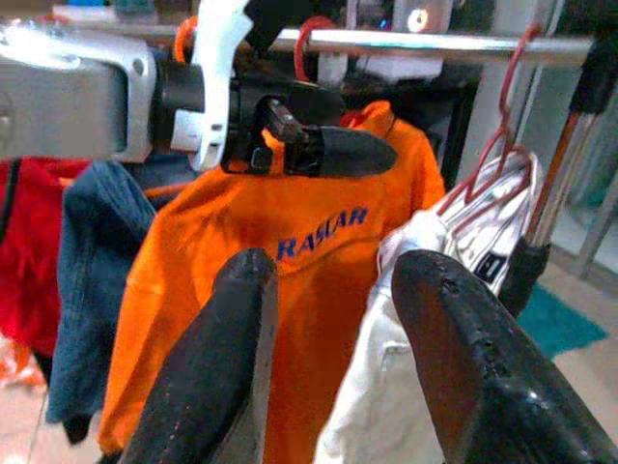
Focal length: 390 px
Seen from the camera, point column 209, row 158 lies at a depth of 21 cm.
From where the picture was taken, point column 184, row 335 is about 7 cm away.
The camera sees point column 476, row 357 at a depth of 6 cm.
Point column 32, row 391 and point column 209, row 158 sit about 112 cm from each other.
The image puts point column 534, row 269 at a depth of 37 cm.
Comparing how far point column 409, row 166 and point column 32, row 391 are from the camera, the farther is point column 32, row 391.
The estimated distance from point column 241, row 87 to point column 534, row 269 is 31 cm.
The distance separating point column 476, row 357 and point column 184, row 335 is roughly 5 cm.
